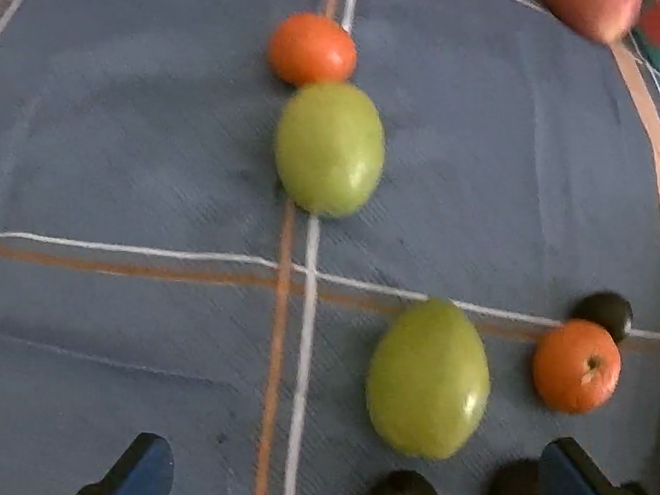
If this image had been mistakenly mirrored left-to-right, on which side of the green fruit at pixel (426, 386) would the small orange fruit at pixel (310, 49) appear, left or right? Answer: right
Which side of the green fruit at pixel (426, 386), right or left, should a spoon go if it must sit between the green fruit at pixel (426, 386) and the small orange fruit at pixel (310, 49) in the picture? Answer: left
